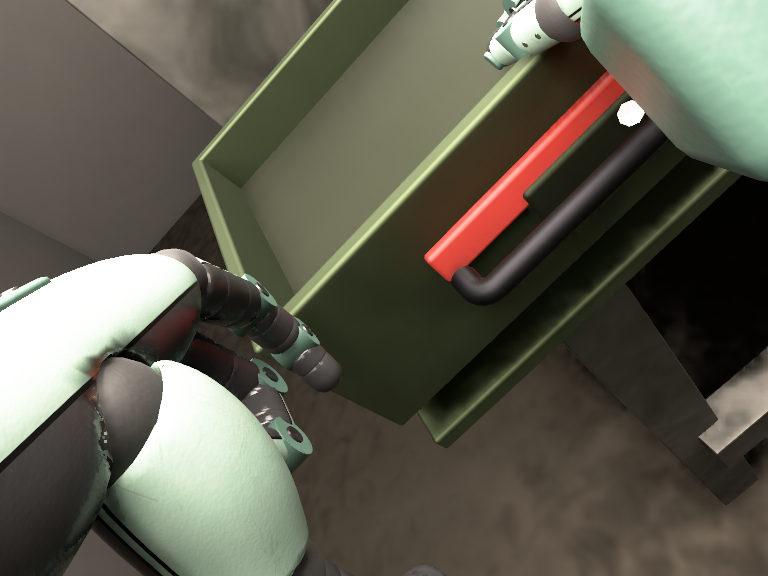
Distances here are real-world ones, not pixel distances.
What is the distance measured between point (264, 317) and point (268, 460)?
7.8cm

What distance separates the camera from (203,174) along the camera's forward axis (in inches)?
11.94

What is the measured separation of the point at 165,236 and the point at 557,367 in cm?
211.5

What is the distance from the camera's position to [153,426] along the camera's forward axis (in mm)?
72

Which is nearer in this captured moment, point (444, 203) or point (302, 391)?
point (444, 203)

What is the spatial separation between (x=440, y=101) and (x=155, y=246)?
2616mm

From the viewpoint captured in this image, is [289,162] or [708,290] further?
[708,290]

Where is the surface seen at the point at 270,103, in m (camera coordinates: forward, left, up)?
(0.316, 0.066, 0.107)

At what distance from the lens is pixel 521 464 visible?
3.244ft

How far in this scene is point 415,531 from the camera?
41.63 inches

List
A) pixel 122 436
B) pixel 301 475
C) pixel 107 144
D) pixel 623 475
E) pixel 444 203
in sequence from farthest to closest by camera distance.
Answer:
pixel 107 144 > pixel 301 475 > pixel 623 475 > pixel 444 203 > pixel 122 436

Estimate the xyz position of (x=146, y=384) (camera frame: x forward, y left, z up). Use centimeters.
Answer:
(7.4, 3.2, -1.3)

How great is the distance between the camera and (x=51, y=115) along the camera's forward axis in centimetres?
215.4

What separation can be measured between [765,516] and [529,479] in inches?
13.64

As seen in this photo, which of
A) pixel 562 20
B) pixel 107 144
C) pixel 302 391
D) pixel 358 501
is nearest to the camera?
pixel 562 20

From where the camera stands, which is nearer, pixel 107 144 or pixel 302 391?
pixel 302 391

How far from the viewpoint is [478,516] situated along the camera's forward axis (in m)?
0.99

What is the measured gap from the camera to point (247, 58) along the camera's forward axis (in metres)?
0.36

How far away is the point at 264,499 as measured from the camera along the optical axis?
0.08 meters

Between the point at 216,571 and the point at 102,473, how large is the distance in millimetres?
23

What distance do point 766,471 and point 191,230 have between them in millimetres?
2238

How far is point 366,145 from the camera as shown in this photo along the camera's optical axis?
274 mm

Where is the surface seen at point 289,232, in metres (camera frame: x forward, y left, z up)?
(0.281, 0.049, 0.029)
